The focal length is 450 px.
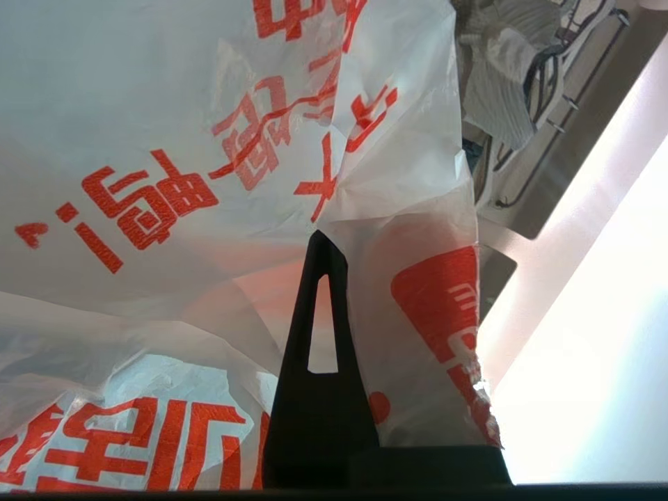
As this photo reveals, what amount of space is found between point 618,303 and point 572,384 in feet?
0.921

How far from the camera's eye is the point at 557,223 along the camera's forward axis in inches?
49.77

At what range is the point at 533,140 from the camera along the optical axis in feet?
3.690

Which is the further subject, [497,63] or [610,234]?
[610,234]

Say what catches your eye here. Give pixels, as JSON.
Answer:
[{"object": "new bag", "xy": [138, 174]}]

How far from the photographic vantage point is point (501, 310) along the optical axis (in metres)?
1.349

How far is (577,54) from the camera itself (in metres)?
1.095

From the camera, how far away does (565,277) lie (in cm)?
135.9

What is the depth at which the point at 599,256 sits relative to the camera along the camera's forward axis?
1.342 metres

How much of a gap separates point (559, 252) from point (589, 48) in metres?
0.528

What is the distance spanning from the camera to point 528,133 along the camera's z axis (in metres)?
1.033

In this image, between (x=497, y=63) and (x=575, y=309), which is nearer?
(x=497, y=63)

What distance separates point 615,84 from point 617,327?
670mm

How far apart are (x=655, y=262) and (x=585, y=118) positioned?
0.473 m

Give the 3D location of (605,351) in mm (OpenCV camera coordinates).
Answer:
(789, 294, 1352)

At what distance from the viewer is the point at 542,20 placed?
1.002 meters

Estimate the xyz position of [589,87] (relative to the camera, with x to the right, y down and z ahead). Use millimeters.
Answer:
(614, -395, 1126)

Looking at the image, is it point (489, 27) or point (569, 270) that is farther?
point (569, 270)
